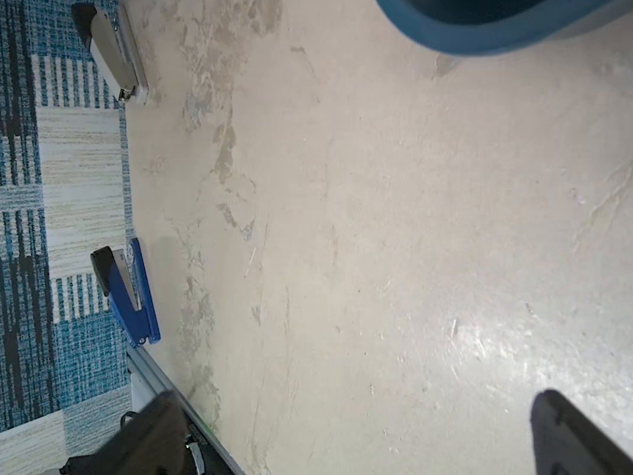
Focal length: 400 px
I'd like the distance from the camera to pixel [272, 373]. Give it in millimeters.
380 millimeters
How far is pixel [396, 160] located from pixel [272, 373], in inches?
9.2 inches
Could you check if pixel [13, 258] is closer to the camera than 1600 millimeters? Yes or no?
Yes
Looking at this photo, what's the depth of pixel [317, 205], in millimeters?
292 millimeters
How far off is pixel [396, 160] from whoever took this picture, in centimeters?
22.7 centimeters
